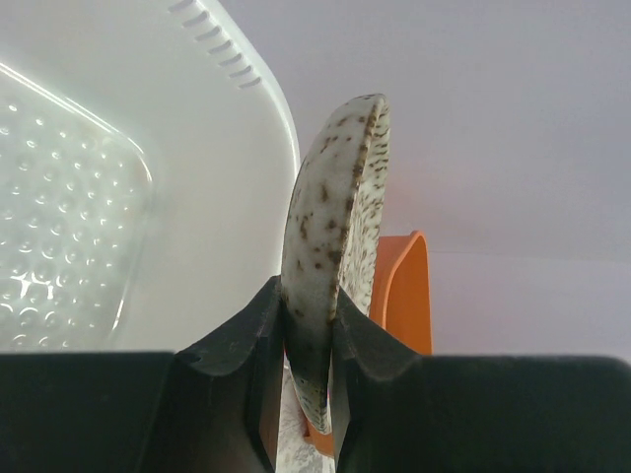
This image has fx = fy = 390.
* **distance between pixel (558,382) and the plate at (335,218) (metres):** 0.06
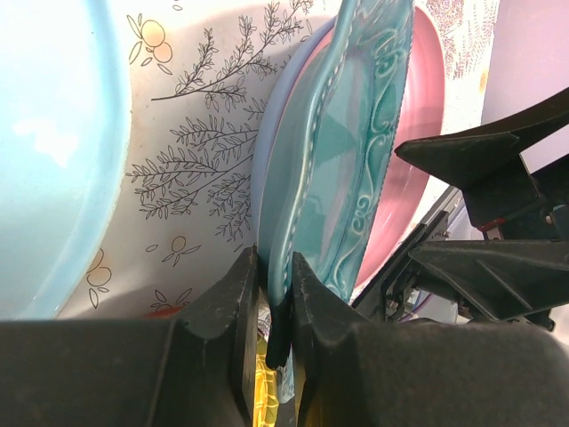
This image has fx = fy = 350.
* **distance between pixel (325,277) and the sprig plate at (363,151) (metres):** 0.09
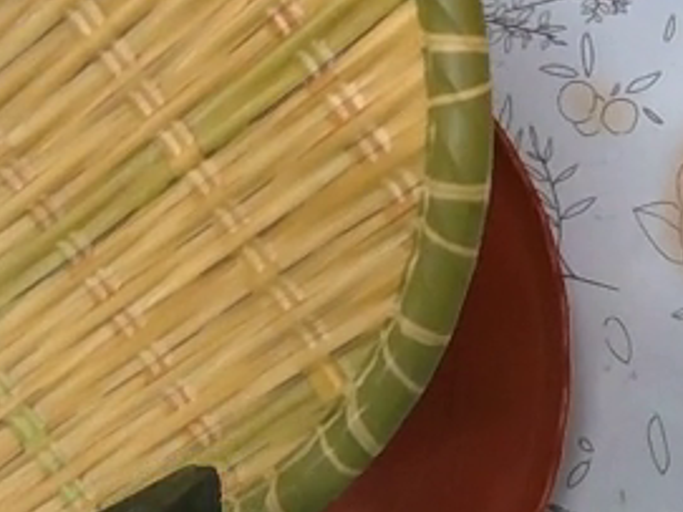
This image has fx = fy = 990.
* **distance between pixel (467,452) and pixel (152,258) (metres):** 0.09
